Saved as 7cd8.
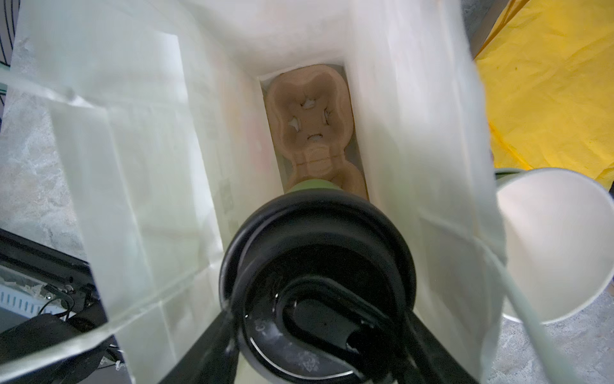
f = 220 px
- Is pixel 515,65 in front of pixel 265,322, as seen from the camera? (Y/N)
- N.
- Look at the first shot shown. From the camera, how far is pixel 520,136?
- 26.6cm.
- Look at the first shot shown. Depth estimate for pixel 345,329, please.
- 8.0cm.
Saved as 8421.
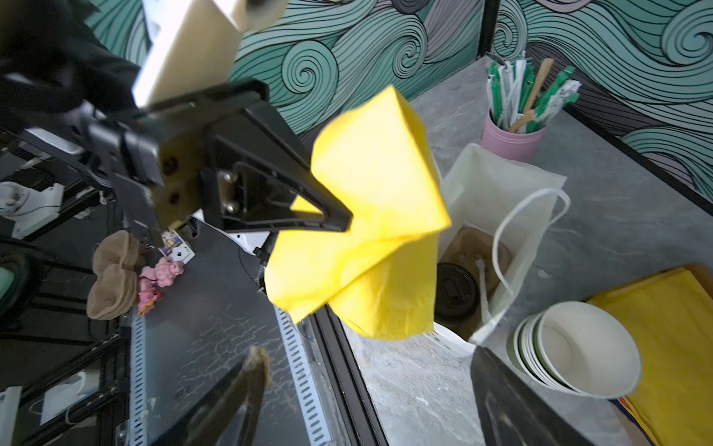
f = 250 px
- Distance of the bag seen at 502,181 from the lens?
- 34.8cm.
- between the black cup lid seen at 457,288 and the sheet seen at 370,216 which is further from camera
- The black cup lid.
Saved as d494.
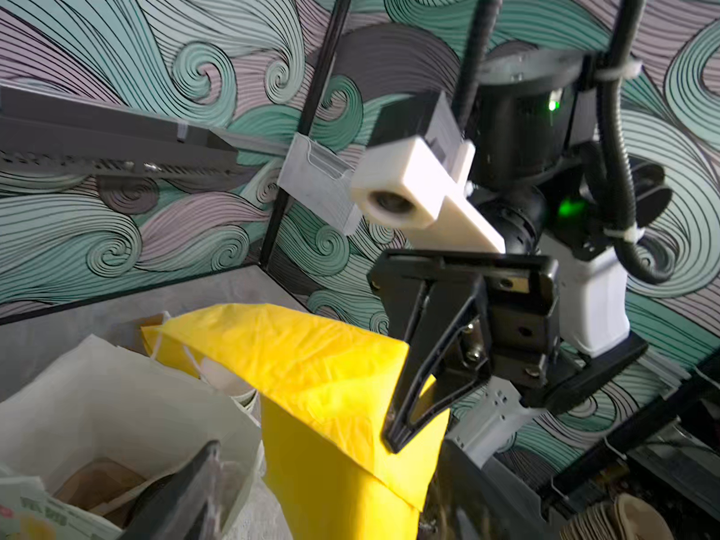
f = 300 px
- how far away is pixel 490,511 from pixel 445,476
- 2.4cm.
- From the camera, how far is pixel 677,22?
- 54.6cm.
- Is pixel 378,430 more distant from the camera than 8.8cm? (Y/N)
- Y.
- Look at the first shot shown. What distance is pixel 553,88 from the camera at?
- 25.8cm.
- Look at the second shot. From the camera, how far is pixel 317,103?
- 68.4cm.
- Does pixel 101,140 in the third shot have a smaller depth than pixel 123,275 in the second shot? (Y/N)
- Y.
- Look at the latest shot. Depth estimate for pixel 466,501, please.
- 7.9cm.
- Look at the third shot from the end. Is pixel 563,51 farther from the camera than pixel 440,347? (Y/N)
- Y.
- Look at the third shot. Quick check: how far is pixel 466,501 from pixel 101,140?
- 55.9cm.
